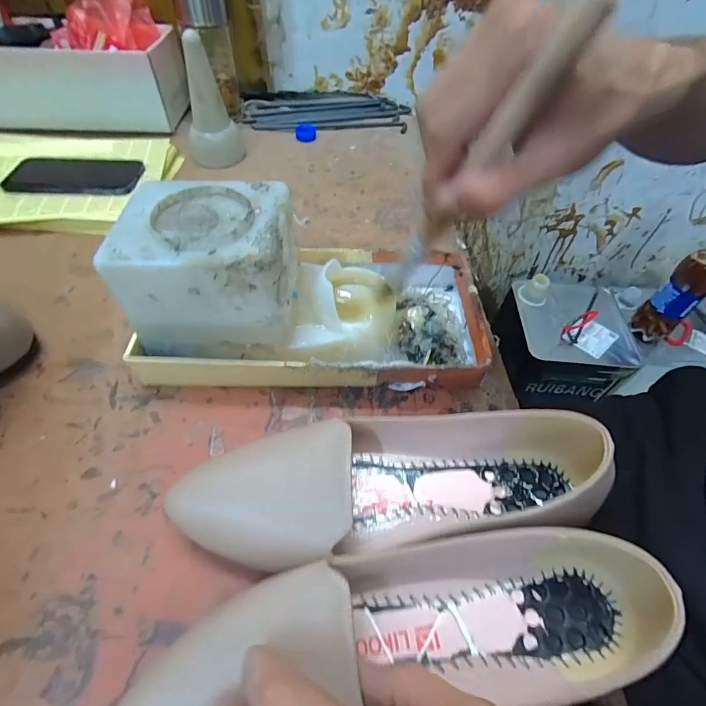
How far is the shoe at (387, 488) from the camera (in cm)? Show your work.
Edges: (166, 514), (614, 446)
Physical span across the line of sight ≈ 28.1 cm
Span in the image = sqrt((614 - 166)^2 + (514 - 446)^2) = 453 px
Focal length ≈ 400 px
Distance = focal length * physical span / span in the image = 400 * 28.1 / 453 = 24.8 cm
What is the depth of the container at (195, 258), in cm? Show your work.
Edges: (93, 266), (298, 266)
Physical span across the line of sight ≈ 15.5 cm
Span in the image = 298 - 93 = 205 px
Distance = focal length * physical span / span in the image = 400 * 15.5 / 205 = 30.2 cm
